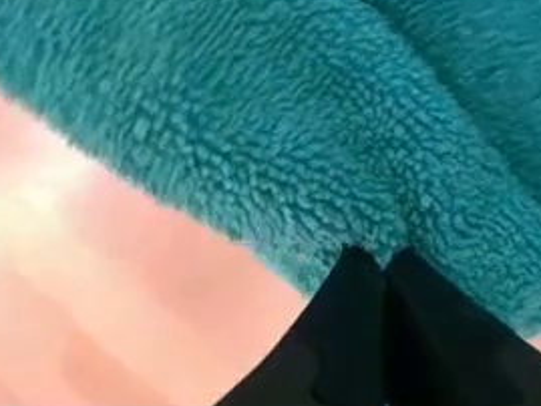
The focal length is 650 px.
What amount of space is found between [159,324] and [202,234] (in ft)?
0.16

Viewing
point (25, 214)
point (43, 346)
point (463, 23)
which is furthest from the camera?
point (43, 346)

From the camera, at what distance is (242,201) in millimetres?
113

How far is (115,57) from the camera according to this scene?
0.12m

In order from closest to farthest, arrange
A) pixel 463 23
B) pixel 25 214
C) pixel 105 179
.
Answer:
pixel 463 23 → pixel 105 179 → pixel 25 214

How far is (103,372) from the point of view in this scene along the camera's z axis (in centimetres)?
25.3

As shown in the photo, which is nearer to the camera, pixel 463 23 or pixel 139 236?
pixel 463 23

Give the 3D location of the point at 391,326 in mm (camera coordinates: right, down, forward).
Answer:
(16, 17, 88)

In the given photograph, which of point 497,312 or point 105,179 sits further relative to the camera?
point 105,179

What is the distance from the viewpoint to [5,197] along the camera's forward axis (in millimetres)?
221

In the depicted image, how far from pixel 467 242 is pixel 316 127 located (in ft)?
0.10

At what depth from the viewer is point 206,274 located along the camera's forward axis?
0.19 metres

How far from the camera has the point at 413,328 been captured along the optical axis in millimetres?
81

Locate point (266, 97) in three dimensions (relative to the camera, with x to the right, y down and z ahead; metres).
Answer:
(0.000, -0.018, 0.110)

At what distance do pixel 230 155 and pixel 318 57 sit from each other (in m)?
0.02

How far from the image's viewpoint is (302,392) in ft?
0.21

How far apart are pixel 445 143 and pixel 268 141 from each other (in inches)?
1.15

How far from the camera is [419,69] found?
0.344 ft

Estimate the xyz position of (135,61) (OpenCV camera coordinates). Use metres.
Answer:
(-0.023, -0.025, 0.114)

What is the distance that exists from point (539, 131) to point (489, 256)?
0.073 ft

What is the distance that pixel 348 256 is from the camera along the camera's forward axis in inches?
4.09

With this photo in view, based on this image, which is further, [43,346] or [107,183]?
[43,346]

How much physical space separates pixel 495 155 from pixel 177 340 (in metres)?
0.14
